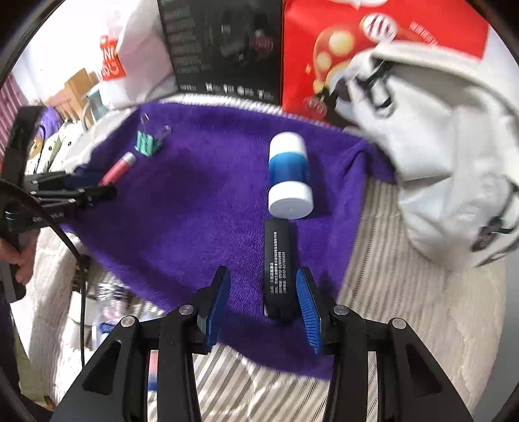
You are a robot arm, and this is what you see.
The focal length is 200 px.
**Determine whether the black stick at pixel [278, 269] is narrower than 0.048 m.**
Yes.

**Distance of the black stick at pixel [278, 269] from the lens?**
Around 0.142 m.

